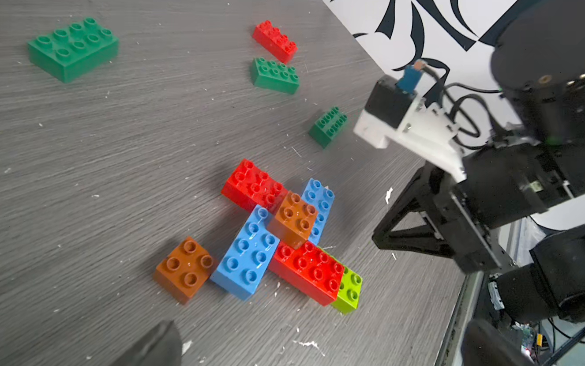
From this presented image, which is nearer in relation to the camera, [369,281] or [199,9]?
[369,281]

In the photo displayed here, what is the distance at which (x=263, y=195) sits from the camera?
0.915 feet

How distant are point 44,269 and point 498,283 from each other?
1.604 ft

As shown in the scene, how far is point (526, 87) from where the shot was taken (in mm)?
133

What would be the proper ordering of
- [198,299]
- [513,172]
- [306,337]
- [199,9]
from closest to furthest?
[513,172] < [198,299] < [306,337] < [199,9]

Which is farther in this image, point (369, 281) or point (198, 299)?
point (369, 281)

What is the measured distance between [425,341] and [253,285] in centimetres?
22.0

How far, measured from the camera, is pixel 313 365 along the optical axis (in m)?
0.252

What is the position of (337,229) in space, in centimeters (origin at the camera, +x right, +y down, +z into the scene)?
(5.4, 5.0, 34.3)

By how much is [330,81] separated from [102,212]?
398mm

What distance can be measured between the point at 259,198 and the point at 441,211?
0.154m

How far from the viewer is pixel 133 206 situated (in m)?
0.250

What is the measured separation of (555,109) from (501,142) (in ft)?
0.201

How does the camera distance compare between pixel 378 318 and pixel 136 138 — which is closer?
pixel 136 138

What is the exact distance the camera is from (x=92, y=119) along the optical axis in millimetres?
272

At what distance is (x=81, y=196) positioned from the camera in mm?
236

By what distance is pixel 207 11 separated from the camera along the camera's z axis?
0.441 m

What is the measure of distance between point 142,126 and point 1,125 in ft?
0.304

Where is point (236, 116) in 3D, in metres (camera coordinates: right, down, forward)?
(-0.065, -0.075, 0.357)

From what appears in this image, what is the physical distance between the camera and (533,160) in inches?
7.07

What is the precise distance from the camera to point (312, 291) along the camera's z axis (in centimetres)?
25.3

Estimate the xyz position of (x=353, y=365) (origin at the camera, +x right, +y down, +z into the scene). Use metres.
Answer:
(0.056, 0.153, 0.268)

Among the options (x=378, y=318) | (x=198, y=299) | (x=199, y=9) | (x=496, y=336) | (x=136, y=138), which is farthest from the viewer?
(x=199, y=9)
